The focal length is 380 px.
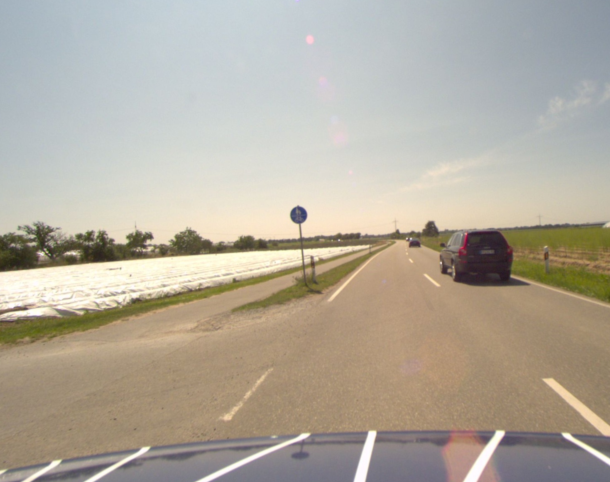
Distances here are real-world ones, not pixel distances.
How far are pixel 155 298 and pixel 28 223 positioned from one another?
7815cm

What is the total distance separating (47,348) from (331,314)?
5.61 m

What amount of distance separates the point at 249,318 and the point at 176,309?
4.33 metres

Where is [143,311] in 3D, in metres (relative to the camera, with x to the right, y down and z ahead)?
(-4.90, 2.22, 13.13)

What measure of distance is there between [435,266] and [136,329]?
14.7m

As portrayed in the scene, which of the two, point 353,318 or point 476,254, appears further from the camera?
point 476,254

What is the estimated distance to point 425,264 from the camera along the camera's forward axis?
70.9ft

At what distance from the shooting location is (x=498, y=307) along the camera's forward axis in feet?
26.4

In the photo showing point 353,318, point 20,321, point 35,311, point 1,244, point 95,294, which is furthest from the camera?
point 1,244

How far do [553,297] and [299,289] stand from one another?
7981 mm

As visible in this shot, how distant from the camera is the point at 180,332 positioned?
8.61 metres

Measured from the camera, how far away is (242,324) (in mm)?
8603

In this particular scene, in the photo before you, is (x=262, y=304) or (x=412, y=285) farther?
(x=412, y=285)

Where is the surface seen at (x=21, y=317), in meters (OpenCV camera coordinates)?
(-7.78, 2.18, 12.41)

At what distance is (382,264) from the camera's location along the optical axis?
2376 cm

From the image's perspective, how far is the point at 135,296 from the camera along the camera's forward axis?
1664 cm

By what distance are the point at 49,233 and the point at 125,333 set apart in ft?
286

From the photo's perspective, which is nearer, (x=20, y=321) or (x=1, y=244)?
(x=20, y=321)

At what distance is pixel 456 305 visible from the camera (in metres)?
8.60

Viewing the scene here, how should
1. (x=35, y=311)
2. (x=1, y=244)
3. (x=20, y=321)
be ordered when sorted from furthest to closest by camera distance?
(x=1, y=244), (x=35, y=311), (x=20, y=321)

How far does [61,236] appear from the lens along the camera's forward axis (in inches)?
3346

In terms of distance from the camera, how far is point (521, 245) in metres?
8.83

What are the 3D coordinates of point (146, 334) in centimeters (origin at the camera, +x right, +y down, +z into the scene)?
(-320, 197, 875)
